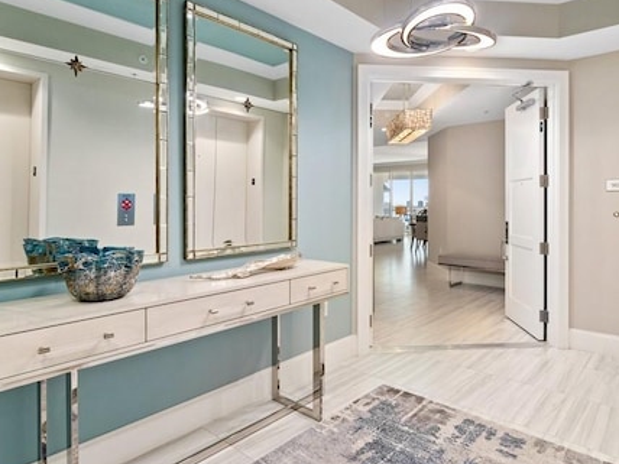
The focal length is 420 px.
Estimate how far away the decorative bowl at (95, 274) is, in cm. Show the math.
Edge pixels: (57, 262), (142, 262)
Real size ≈ 34.9 cm
Size in the image = 142 − 57 = 85 px
Distance = focal length × real size ÷ size in the image = 420 × 34.9 ÷ 85 = 172.4 cm
